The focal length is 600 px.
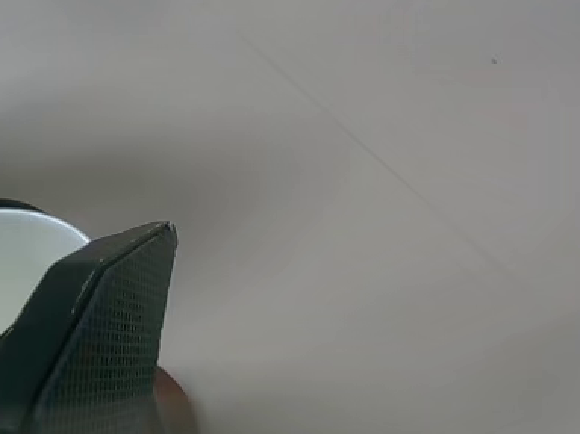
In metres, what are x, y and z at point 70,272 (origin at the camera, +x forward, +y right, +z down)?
(0.076, -0.027, 0.007)

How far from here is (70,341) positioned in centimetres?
6.6

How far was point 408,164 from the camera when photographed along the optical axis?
0.375 meters

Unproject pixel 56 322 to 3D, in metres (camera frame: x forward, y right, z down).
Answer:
(0.068, -0.026, 0.012)

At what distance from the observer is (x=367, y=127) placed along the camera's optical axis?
0.395 metres

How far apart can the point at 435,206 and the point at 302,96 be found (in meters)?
0.127

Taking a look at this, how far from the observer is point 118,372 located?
0.078m

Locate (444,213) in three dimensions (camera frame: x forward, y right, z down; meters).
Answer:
(0.348, 0.091, -0.002)

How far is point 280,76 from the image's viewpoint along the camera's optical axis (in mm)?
428

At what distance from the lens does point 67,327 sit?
67 millimetres

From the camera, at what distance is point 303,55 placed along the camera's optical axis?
17.54 inches

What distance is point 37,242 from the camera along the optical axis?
0.635ft

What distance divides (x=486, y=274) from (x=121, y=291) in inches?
10.59

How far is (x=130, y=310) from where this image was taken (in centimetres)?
8.3
